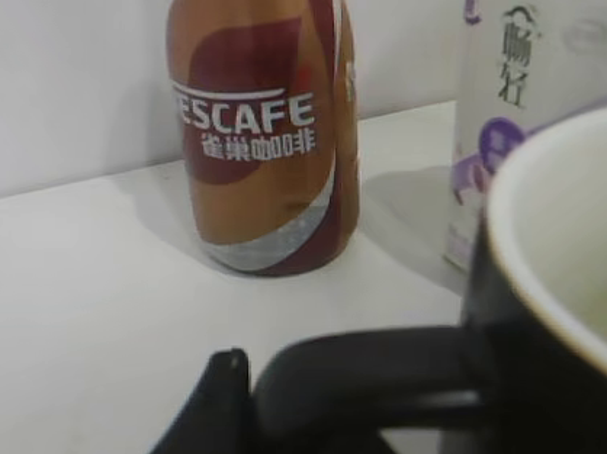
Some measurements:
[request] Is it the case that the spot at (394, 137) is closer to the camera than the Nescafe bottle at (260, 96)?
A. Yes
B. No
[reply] B. No
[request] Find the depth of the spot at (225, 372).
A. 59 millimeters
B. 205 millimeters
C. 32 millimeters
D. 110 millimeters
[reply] D. 110 millimeters
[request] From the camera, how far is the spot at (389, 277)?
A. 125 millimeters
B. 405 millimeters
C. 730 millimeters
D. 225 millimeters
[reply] D. 225 millimeters
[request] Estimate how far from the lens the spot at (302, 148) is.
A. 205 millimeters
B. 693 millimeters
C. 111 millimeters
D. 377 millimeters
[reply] A. 205 millimeters
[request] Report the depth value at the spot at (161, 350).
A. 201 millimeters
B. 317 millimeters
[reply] A. 201 millimeters
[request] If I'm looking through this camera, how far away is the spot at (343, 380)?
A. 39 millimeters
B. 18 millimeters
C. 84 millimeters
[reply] C. 84 millimeters
